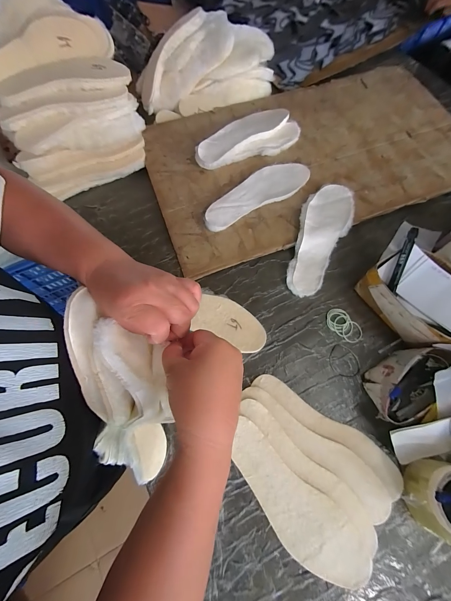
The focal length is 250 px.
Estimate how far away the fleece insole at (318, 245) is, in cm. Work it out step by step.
Endpoints: (334, 184), (308, 296)
True span ≈ 26.1 cm
Span in pixels = √((334 − 308)² + (296 − 184)²) = 115 px
Depth = focal length × true span / span in pixels = 250 × 26.1 / 115 = 56.7 cm
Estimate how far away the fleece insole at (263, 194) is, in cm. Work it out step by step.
Endpoints: (204, 221), (309, 168)
True span ≈ 28.1 cm
Span in pixels = √((309 − 204)² + (221 − 168)²) = 118 px
Depth = focal length × true span / span in pixels = 250 × 28.1 / 118 = 59.5 cm
